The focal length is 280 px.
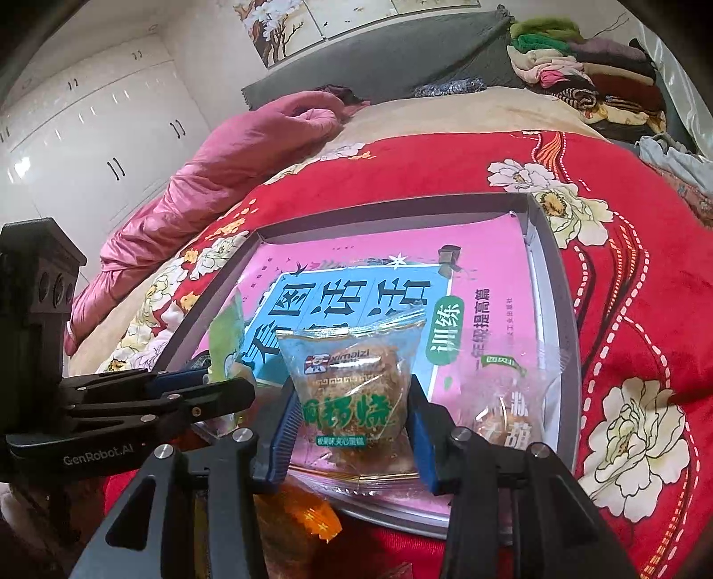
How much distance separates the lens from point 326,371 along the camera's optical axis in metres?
0.096

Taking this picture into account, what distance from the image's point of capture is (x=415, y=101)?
105.5 cm

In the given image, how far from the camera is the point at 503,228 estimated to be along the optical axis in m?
0.184

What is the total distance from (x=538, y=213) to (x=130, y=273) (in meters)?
0.885

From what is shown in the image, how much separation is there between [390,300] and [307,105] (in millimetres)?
1204

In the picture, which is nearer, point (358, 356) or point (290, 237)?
point (358, 356)

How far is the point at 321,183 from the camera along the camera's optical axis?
0.423m

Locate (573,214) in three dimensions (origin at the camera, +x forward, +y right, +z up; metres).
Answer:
(0.171, 0.193, 0.085)

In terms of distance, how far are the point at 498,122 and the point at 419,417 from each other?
27.01 inches

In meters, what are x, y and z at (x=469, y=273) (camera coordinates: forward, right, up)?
(0.178, 0.081, 0.027)

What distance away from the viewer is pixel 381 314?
185mm

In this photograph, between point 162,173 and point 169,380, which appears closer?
point 169,380

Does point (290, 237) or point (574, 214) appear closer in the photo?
point (574, 214)

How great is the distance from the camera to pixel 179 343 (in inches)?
9.02

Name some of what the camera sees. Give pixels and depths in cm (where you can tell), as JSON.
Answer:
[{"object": "red flowered blanket", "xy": [624, 312]}, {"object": "box", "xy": [548, 285], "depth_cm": 13.4}, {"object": "brown round cake", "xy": [357, 383], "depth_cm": 9.1}]

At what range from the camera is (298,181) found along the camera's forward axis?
465 mm

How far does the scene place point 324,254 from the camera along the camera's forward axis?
0.265 metres
